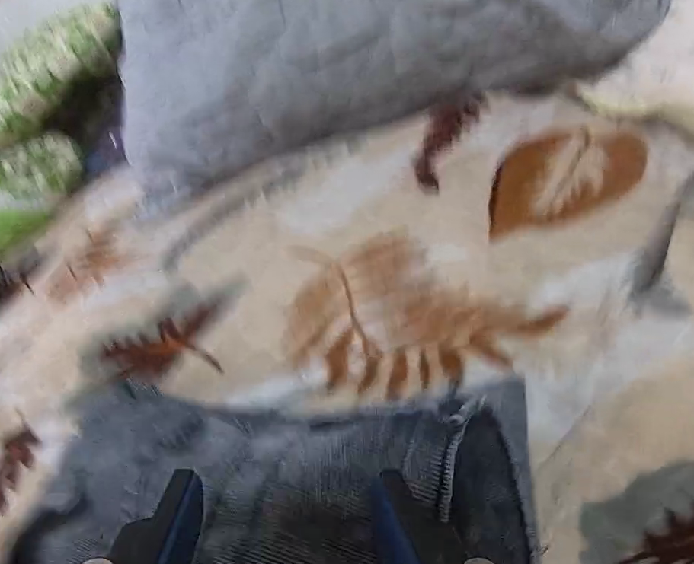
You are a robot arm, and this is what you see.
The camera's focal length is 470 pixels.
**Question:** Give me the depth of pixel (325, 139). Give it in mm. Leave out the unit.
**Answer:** 448

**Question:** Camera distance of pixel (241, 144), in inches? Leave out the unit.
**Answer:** 17.6

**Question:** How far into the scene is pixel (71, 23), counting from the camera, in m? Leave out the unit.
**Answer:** 0.627

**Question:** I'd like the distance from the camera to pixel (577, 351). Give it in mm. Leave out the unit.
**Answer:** 201

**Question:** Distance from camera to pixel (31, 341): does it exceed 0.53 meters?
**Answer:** No.

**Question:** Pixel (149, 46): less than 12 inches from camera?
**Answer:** No.

